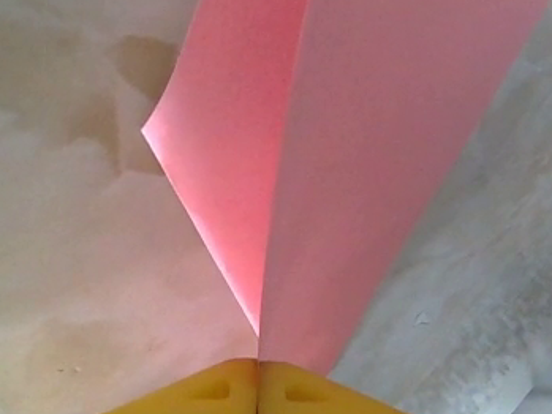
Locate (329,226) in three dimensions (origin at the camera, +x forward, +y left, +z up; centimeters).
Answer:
(14.0, -1.2, -0.4)

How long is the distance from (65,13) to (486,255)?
7.97 inches

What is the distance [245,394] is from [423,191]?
97 millimetres

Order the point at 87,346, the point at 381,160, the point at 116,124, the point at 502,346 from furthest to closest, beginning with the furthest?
the point at 502,346 → the point at 381,160 → the point at 87,346 → the point at 116,124

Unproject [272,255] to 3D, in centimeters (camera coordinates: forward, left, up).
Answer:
(12.9, 0.1, -1.0)

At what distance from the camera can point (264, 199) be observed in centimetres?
11.4

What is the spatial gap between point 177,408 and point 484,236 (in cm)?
17.2

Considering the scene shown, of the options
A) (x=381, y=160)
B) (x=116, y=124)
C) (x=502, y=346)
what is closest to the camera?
(x=116, y=124)

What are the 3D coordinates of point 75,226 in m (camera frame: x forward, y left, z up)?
(0.088, 0.029, -0.003)

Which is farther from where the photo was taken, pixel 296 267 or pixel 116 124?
pixel 296 267

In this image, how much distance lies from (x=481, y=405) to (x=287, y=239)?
1.254 feet

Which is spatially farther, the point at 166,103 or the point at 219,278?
the point at 219,278

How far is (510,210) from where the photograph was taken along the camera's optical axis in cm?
22.4

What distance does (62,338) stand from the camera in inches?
4.00

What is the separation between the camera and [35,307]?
93 mm

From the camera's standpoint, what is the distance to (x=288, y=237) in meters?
0.129

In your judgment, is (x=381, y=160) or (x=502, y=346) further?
(x=502, y=346)

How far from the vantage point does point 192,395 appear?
0.079 m

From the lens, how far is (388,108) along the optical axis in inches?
4.90

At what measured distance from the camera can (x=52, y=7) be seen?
66 mm

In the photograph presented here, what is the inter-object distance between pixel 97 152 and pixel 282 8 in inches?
1.30

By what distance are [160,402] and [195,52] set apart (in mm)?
45

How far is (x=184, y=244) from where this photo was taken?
0.108 m
